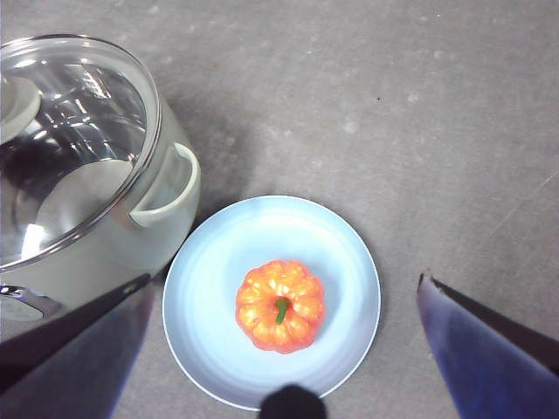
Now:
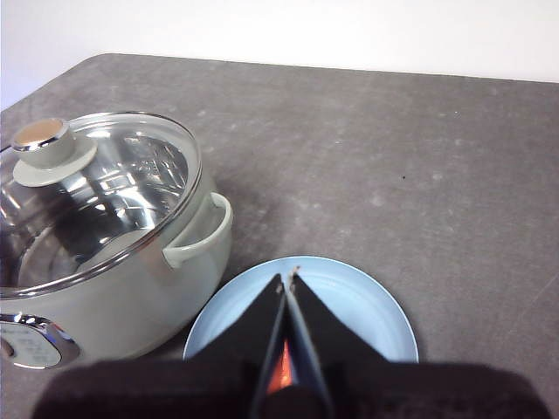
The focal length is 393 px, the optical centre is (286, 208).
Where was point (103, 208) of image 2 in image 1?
[55, 142]
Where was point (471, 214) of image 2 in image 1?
[442, 142]
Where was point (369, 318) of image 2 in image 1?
[337, 254]
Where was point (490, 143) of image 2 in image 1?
[470, 57]
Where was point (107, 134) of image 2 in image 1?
[43, 62]
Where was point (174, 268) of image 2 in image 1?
[144, 227]
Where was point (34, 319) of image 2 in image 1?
[8, 288]
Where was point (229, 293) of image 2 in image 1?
[202, 234]
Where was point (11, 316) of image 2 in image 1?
out of view
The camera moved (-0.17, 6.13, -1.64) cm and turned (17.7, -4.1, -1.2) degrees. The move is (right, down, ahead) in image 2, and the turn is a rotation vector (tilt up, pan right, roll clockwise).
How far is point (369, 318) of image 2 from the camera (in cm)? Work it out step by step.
In image 1: (337, 254)
Lens distortion: small
Corrected for the turn = (337, 254) rotated by (-17.7, 4.1, 1.2) degrees = (370, 389)
Parallax in y = 389 - 318 = 71 px
Pixels from centre = 389 - 208 = 181 px
Depth = (focal length * move down - pixels from centre * move ahead) / parallax = (393 * 6.13 - 181 * (-1.64)) / 71 = (2409.09 - (-296.84)) / 71 = 2705.93 / 71 = 38.1 cm
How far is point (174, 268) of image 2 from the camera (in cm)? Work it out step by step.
In image 1: (144, 227)
Lens distortion: small
Corrected for the turn = (144, 227) rotated by (-17.7, 4.1, 1.2) degrees = (166, 350)
Parallax in y = 350 - 268 = 82 px
Pixels from centre = 350 - 208 = 142 px
Depth = (focal length * move down - pixels from centre * move ahead) / parallax = (393 * 6.13 - 142 * (-1.64)) / 82 = (2409.09 - (-232.88)) / 82 = 2641.97 / 82 = 32.2 cm
